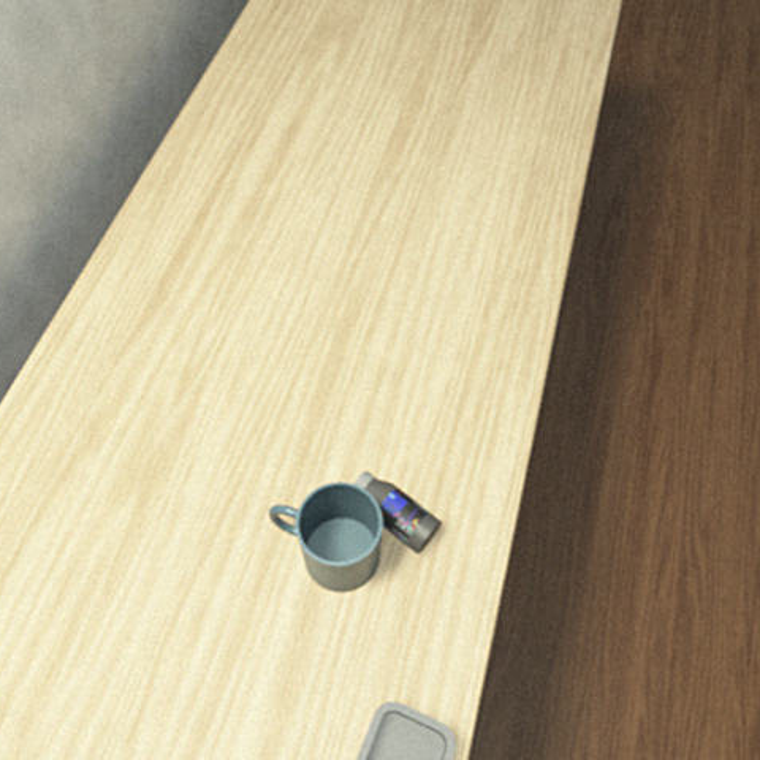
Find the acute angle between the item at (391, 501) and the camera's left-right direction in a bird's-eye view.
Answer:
40 degrees
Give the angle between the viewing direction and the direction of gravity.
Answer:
30 degrees
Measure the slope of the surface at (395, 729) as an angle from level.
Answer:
0 degrees
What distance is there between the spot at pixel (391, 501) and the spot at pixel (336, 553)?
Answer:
8 cm
